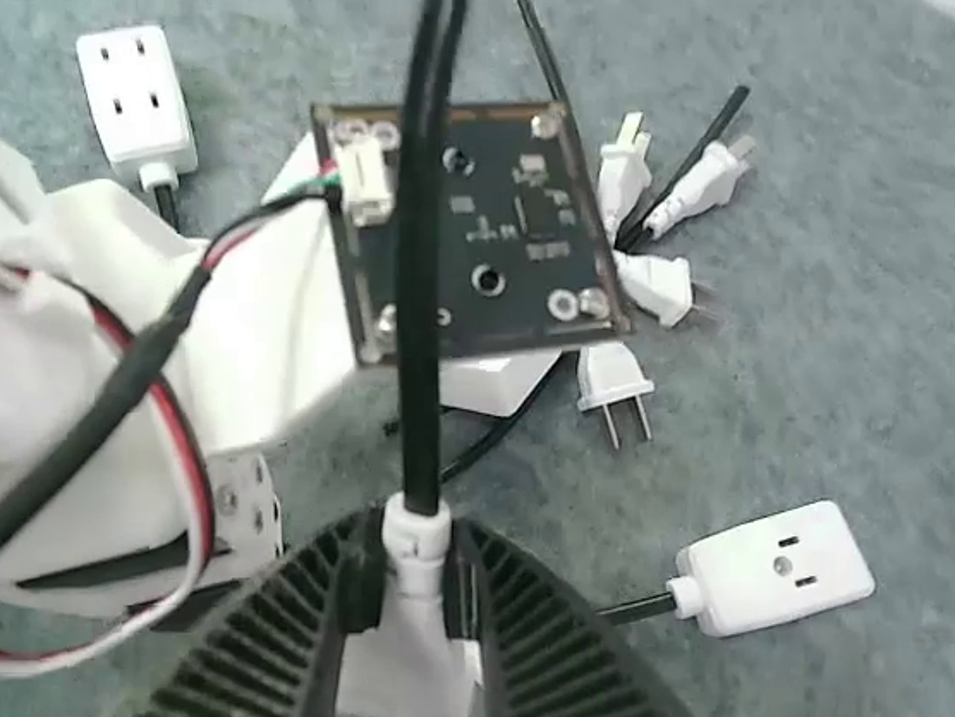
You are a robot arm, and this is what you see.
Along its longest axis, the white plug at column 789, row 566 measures 5.6 centimetres.
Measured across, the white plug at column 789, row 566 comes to 2.9 centimetres.
